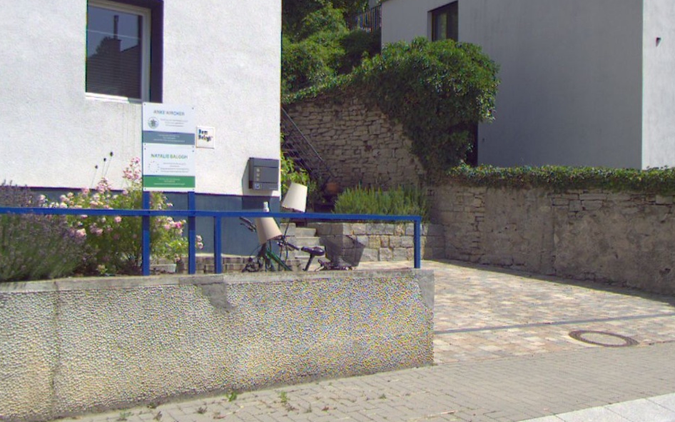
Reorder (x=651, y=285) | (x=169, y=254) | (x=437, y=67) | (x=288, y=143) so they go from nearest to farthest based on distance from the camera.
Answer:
(x=169, y=254)
(x=651, y=285)
(x=437, y=67)
(x=288, y=143)

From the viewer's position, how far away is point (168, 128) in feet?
16.5

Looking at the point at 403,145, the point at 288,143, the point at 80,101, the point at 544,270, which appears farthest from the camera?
the point at 288,143

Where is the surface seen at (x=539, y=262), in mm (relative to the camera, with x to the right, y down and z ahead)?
(3665, 897, 12871)

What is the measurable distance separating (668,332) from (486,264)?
4784 millimetres

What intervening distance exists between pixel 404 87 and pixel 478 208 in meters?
2.75

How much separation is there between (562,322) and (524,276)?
3.30 m

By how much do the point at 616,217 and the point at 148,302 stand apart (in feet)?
30.7

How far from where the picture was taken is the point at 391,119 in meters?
15.0

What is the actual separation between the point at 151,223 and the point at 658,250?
912 centimetres

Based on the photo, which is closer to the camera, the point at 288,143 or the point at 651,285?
the point at 651,285

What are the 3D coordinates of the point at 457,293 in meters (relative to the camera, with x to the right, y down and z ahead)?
(1.65, 1.09, 9.71)

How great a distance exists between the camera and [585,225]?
12317 millimetres

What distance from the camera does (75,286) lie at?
14.7ft

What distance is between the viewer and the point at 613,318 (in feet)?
29.0

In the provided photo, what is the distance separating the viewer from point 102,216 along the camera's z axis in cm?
497

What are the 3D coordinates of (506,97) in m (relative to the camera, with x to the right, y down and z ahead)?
(4.03, -2.60, 16.87)

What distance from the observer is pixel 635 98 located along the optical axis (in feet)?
46.2

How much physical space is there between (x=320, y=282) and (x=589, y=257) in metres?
7.95

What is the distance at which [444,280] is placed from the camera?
1082cm

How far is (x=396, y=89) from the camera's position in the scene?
14326 mm

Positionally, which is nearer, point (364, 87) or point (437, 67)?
point (437, 67)
